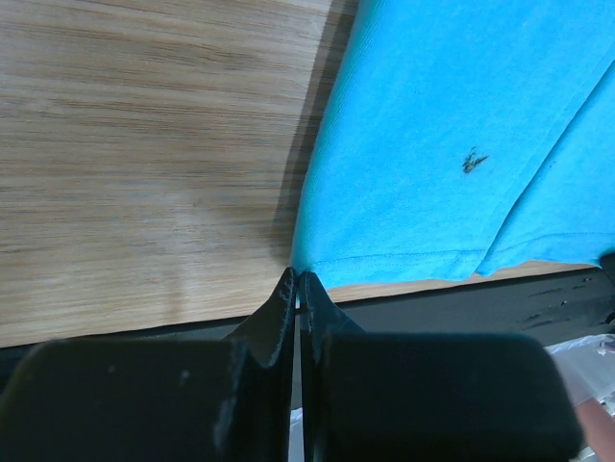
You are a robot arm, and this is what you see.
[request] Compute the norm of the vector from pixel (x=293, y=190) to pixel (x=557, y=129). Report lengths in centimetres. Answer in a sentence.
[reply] It comes to 11.4 cm.
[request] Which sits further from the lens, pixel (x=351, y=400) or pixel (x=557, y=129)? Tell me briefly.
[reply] Pixel (x=557, y=129), I'd say.
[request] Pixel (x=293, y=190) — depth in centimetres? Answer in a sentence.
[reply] It's roughly 13.4 cm from the lens.
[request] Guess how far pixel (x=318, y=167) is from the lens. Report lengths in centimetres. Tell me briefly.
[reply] About 12.6 cm from the camera.
